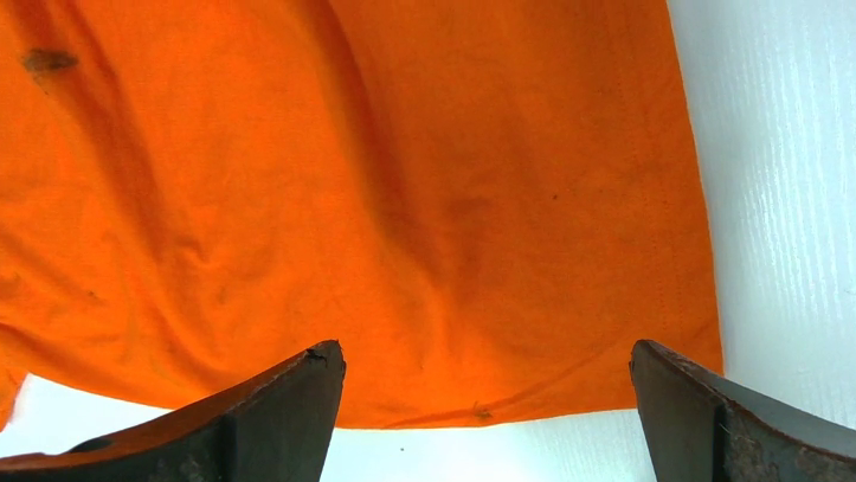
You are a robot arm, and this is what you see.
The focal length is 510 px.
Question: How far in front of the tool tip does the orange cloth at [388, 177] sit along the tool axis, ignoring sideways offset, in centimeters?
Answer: 9.0 cm

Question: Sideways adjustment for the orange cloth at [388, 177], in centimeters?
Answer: left by 4.1 cm

